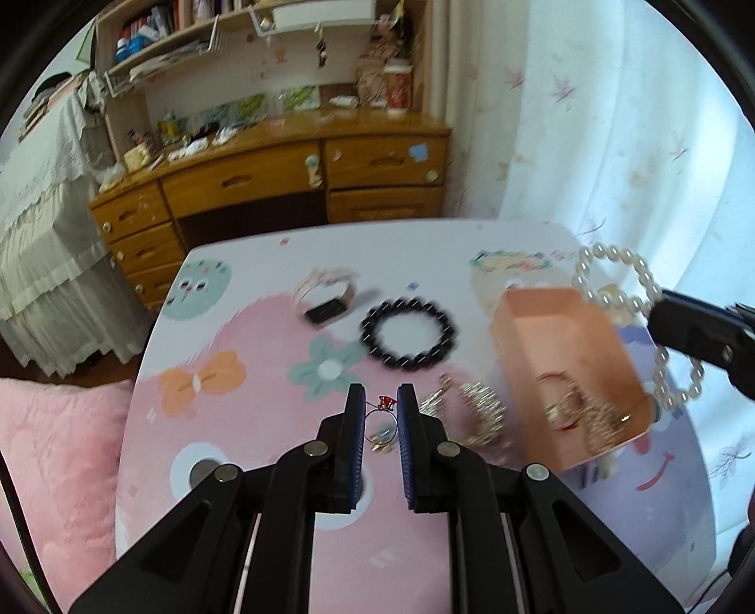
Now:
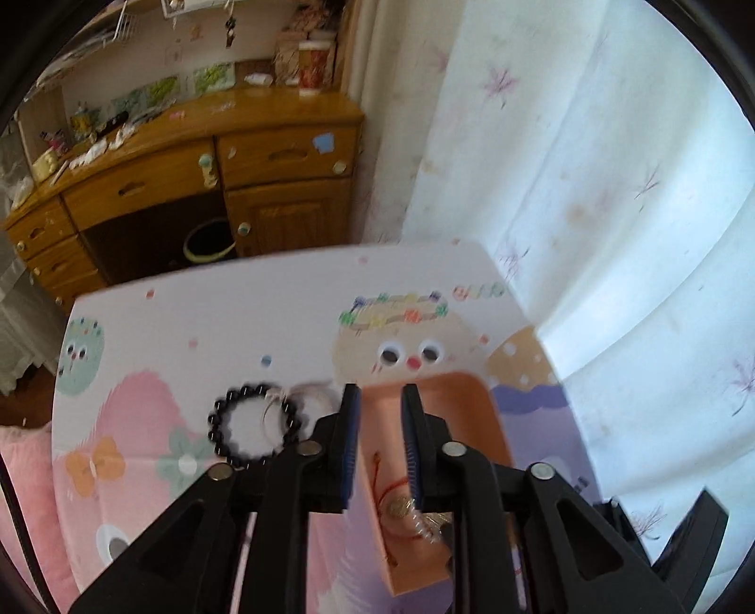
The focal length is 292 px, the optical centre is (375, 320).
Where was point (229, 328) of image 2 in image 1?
[373, 264]
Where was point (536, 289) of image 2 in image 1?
[615, 250]
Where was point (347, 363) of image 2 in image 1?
[483, 291]
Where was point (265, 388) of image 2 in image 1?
[418, 302]
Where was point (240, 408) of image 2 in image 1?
[392, 320]
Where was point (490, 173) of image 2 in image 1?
[566, 164]
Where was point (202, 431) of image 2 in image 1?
[351, 338]
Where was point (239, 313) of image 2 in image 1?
[381, 255]
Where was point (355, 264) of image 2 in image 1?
[473, 229]
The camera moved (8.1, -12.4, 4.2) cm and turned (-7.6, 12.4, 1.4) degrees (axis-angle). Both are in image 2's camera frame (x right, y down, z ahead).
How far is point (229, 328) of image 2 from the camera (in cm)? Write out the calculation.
Match in image 1: (373, 264)
Lens distortion: too large to triangulate
Depth ≈ 29.3 cm
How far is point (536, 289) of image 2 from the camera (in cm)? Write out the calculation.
Match in image 1: (615, 250)
Lens distortion: too large to triangulate
Depth ≈ 34.2 cm
